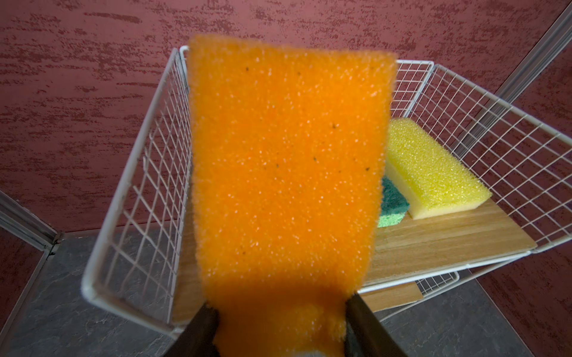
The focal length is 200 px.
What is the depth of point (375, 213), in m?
0.072
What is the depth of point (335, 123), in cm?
6.5
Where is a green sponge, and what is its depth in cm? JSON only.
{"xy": [394, 205], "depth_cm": 15.3}
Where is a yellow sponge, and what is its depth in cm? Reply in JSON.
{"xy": [439, 187], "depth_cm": 17.3}
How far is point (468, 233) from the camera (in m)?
0.174
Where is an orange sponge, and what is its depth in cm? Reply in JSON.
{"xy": [290, 109], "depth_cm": 6.4}
